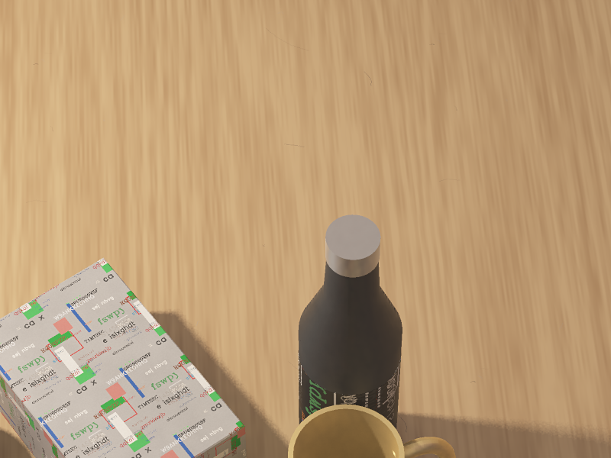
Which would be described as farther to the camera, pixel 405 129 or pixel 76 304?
pixel 405 129

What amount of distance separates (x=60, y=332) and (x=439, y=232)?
0.275 m

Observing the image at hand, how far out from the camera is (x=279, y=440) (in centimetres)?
146.9

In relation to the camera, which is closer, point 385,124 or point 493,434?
point 493,434

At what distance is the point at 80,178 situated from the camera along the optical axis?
1.586 m

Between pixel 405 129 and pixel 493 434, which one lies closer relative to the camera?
pixel 493 434

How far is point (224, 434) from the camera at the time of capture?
4.585 feet

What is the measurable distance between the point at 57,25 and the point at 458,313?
367 millimetres

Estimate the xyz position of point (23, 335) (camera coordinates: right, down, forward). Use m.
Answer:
(-0.173, 0.065, 1.438)

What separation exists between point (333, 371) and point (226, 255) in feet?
0.764

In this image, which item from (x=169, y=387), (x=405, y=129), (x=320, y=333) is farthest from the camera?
(x=405, y=129)

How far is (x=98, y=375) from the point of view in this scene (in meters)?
1.421

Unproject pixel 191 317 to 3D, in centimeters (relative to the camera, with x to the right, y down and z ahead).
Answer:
(-7.4, 5.8, 152.1)

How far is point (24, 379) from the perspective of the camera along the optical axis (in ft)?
4.657

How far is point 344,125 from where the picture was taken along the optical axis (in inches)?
63.44

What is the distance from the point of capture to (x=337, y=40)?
165.5cm

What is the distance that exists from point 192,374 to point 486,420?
0.193 metres

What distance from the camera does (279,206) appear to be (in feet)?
5.158

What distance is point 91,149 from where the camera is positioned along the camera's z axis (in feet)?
5.247

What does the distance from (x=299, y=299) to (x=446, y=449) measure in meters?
0.199

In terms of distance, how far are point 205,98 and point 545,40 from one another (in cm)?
24.4

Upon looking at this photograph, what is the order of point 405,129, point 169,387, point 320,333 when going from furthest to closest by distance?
point 405,129, point 169,387, point 320,333

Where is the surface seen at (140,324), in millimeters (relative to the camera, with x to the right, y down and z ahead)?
(-101, 59, 1442)
